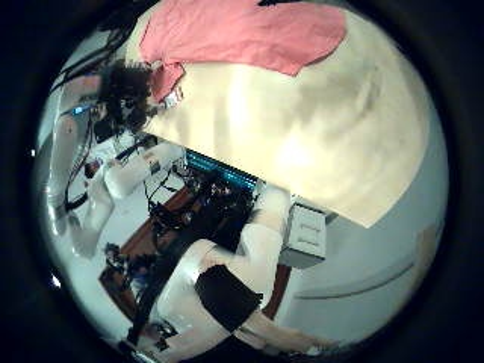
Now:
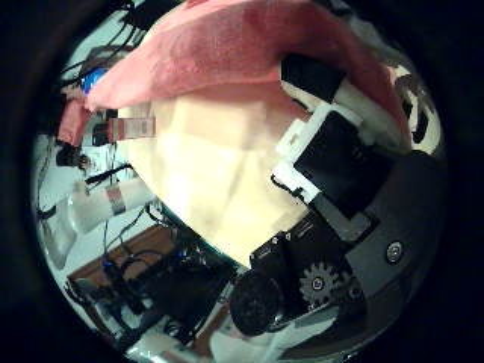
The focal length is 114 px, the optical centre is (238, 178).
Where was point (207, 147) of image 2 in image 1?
[226, 99]
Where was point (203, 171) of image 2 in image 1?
[225, 114]
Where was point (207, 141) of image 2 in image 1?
[226, 96]
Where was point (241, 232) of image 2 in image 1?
[252, 146]
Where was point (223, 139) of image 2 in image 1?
[235, 93]
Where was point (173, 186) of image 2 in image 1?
[202, 132]
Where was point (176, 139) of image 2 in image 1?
[202, 99]
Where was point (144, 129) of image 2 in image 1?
[171, 99]
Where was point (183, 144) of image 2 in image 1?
[209, 101]
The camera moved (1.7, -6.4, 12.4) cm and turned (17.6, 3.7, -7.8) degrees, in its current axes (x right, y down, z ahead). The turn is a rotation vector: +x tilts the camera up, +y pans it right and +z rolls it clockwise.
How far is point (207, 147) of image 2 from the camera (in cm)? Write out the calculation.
Match in image 1: (226, 99)
Lens distortion: too large to triangulate
Depth by eye: about 14.1 cm
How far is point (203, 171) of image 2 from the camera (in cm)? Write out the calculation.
Match in image 1: (225, 114)
Lens distortion: too large to triangulate
Depth by eye: about 15.5 cm
